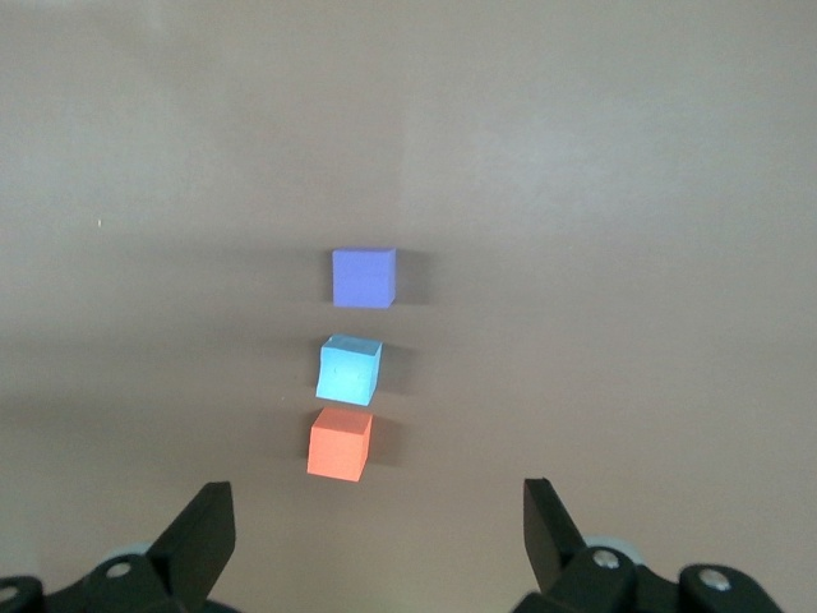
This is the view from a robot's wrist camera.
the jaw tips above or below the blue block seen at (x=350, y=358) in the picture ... below
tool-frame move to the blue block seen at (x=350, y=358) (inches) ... left: 2.1, then down: 1.6, then forward: 15.3
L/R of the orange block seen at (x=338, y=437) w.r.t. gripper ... left
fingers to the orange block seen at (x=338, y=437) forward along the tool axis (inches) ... 15.5
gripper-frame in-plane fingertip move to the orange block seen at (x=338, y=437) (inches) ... left: 2.7, then down: 5.3
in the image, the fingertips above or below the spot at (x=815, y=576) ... above
